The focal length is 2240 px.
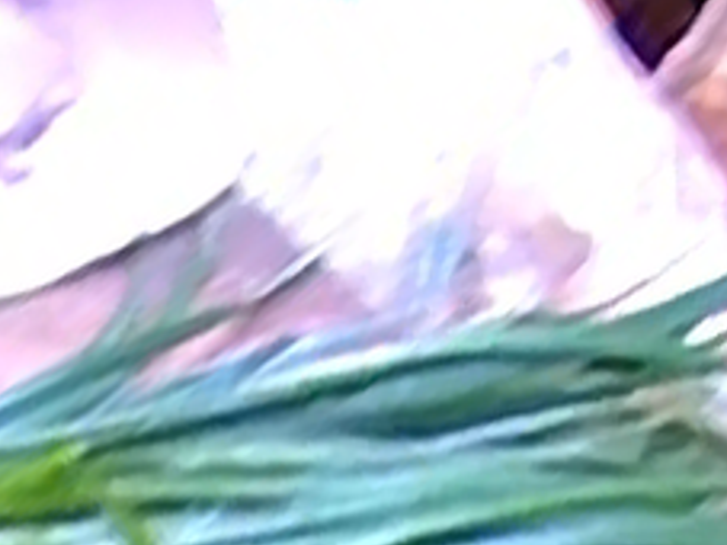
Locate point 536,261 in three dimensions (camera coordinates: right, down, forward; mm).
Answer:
(85, -5, 1100)

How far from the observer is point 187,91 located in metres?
1.084

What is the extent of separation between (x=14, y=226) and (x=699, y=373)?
0.288 metres

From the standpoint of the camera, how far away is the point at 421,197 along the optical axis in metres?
1.111

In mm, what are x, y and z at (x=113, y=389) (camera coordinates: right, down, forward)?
(-90, 42, 830)

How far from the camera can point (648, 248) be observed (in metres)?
1.103

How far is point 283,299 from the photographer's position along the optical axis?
3.039 feet

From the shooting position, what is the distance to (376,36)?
44.78 inches

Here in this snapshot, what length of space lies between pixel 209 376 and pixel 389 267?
0.829 feet

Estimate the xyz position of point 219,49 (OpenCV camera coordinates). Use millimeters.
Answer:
(-71, -110, 1117)

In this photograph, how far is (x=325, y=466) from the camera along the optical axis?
71.2 cm

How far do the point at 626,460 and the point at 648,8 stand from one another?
1487mm

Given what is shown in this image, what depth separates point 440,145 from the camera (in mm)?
1116

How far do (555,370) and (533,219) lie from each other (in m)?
0.300

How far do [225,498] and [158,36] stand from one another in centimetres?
47.0

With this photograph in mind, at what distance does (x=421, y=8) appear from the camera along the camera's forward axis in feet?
3.829

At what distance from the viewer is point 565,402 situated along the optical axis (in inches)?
31.63

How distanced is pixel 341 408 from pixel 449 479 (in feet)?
0.149
